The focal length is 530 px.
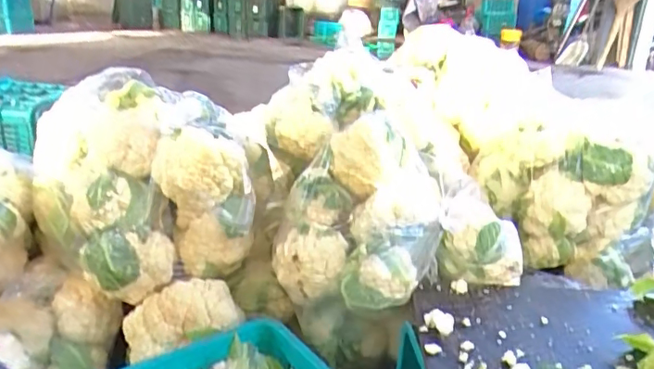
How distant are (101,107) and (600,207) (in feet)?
3.530

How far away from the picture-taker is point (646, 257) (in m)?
1.177

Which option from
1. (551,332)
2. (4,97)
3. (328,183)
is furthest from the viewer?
(4,97)

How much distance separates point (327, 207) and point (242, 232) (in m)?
0.164

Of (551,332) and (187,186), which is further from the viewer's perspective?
(187,186)

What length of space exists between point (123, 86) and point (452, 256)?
71.7 cm

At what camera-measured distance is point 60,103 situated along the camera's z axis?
106.3 cm

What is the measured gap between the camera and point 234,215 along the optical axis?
97.4 cm

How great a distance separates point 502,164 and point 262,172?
613 mm

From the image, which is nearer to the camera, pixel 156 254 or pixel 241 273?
pixel 156 254

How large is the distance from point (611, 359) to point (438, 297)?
0.862ft

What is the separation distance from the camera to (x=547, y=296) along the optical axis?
0.910 metres

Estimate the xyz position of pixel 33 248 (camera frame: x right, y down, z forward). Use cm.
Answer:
(-61.5, 13.3, 111.5)

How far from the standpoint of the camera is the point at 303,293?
94.0 centimetres

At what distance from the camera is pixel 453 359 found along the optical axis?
2.446 ft

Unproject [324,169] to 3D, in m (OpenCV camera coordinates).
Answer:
(-0.004, -0.029, 1.013)

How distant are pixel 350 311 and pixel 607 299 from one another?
437mm

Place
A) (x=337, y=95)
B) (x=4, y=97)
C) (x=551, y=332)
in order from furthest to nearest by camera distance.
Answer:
(x=4, y=97), (x=337, y=95), (x=551, y=332)

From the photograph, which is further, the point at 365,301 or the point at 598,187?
the point at 598,187

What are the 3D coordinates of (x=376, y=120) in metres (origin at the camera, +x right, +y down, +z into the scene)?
(0.092, -0.120, 0.989)

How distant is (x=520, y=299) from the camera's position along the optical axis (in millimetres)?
877

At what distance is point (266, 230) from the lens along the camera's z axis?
126.1cm

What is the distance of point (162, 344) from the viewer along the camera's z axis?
3.027 feet
